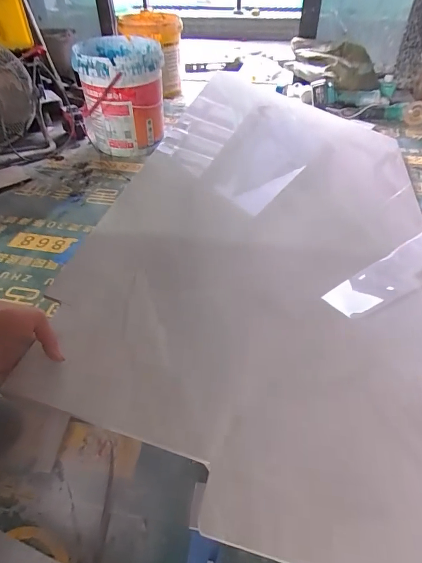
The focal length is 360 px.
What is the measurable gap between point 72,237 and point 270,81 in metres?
1.547

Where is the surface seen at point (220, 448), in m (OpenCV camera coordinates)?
(0.011, 0.207, 0.442)

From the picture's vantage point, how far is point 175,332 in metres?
0.511

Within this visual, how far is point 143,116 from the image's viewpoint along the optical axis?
1.277 m

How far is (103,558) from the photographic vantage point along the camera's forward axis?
1.615ft

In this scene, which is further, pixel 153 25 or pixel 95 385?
pixel 153 25

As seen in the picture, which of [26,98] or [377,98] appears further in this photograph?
[377,98]

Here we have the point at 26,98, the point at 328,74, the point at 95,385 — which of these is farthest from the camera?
the point at 328,74

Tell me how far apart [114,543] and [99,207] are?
0.887m

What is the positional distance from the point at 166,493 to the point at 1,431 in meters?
0.287

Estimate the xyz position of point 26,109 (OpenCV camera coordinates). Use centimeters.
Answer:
(-75.9, -70.6, 146.2)

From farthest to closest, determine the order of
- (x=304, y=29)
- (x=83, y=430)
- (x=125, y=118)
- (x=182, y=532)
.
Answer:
(x=304, y=29), (x=125, y=118), (x=83, y=430), (x=182, y=532)

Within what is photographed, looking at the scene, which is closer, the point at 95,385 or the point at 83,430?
the point at 95,385

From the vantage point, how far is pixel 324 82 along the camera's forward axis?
1677 millimetres

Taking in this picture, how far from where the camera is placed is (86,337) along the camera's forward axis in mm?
484

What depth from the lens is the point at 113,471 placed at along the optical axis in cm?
55.4

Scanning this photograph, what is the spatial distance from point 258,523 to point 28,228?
3.199 ft

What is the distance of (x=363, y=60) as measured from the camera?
1.646 meters

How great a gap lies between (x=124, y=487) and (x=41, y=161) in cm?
122.1

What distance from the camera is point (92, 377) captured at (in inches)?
17.82

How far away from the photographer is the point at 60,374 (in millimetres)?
447

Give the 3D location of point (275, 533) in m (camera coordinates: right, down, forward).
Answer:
(0.072, 0.285, 0.402)

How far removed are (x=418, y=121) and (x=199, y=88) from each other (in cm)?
126.4
